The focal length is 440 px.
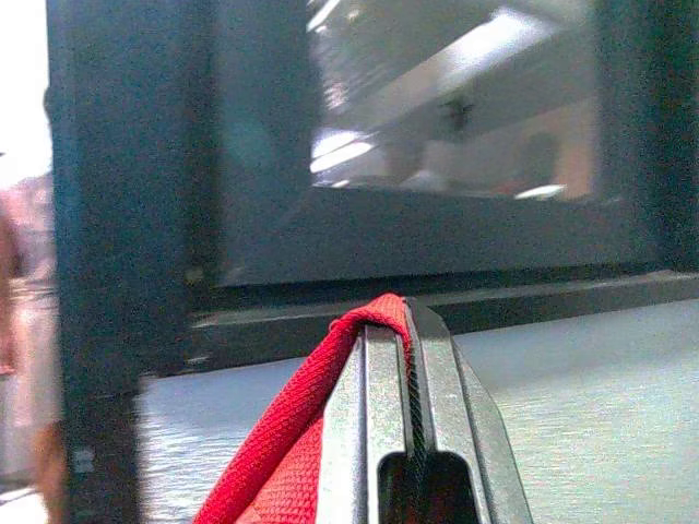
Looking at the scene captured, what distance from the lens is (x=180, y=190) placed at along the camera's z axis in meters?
0.22

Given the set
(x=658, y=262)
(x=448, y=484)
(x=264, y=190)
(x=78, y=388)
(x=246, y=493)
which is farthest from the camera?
(x=658, y=262)

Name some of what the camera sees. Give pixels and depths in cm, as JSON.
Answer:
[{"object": "red garment", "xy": [307, 427], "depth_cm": 9.1}]

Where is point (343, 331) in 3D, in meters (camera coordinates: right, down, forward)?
(-0.001, 0.015, 0.089)

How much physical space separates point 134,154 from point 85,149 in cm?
2.0

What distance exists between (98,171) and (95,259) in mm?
40

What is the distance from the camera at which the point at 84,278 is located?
19.8 cm

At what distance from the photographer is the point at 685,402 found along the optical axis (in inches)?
18.23

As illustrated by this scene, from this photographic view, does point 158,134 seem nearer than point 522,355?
Yes

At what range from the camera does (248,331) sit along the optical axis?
230 mm

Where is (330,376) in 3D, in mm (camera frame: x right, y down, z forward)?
(-4, 25, 91)

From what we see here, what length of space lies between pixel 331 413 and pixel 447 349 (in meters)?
0.03

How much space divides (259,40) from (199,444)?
8.78 inches

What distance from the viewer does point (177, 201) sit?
21.5cm

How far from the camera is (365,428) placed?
0.07m

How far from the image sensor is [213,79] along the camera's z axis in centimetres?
23.7

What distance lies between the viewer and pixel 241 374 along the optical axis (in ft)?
0.75

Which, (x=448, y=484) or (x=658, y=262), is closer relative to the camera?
(x=448, y=484)
